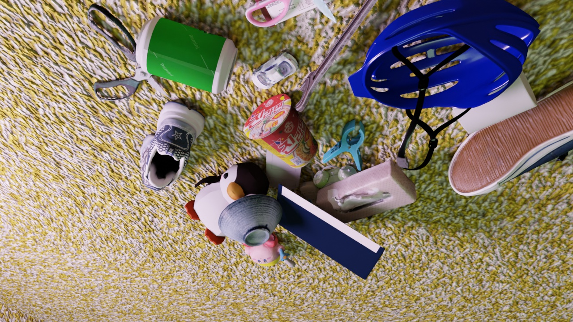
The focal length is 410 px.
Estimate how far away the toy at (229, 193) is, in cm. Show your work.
Opposite edges: (263, 170), (204, 234)
Real size: about 19.0 cm
Apparent size = sqrt((263 - 204)^2 + (234 - 170)^2) = 87 px
Distance from the camera = focal length * real size / apparent size = 410 * 19.0 / 87 = 89.5 cm
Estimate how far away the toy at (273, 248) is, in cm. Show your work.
Opposite edges: (245, 245), (295, 265)
Real size: about 14.6 cm
Apparent size = sqrt((295 - 245)^2 + (265 - 245)^2) = 54 px
Distance from the camera = focal length * real size / apparent size = 410 * 14.6 / 54 = 110.9 cm
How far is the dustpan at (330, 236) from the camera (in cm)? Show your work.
Opposite edges: (277, 198), (377, 262)
Real size: about 26.0 cm
Apparent size = sqrt((377 - 277)^2 + (262 - 198)^2) = 119 px
Distance from the camera = focal length * real size / apparent size = 410 * 26.0 / 119 = 89.6 cm
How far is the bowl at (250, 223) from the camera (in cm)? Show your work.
Opposite edges: (218, 220), (280, 220)
Real size: about 12.6 cm
Apparent size = 280 - 218 = 62 px
Distance from the camera = focal length * real size / apparent size = 410 * 12.6 / 62 = 83.3 cm
